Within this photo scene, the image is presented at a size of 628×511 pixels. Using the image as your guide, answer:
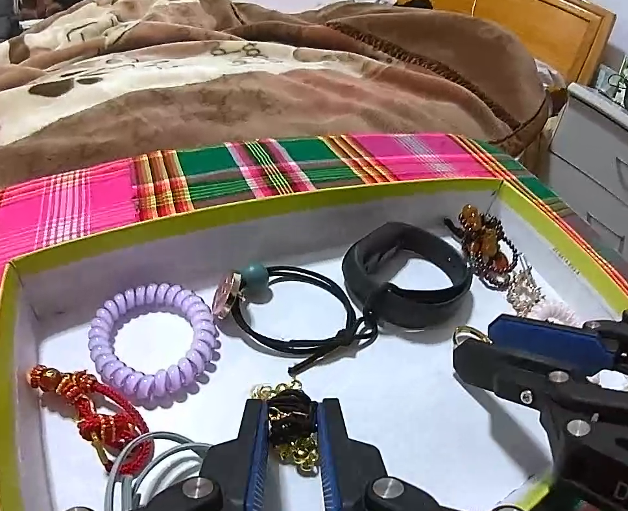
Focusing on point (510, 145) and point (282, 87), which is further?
point (510, 145)

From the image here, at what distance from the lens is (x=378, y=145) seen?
1.054 ft

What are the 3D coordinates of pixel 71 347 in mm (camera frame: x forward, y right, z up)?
(136, -98, -34)

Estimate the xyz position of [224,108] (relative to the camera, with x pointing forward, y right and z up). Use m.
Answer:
(0.504, -0.117, 0.200)

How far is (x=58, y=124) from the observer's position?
1.365 feet

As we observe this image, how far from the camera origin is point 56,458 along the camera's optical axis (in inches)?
4.00

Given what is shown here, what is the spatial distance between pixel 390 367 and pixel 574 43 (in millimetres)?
1228

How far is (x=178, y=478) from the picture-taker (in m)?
0.106

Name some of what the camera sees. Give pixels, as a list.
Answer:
- black-and-gold bracelet (292,425)

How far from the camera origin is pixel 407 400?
14.3cm

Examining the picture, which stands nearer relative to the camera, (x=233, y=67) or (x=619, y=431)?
(x=619, y=431)

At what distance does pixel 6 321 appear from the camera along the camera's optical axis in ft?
0.358

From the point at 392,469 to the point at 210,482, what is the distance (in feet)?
0.243

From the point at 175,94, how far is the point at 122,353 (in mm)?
462

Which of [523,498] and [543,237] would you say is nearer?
[523,498]

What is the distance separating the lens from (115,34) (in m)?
0.749

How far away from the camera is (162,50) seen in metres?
0.718

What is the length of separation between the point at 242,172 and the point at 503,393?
0.200 meters
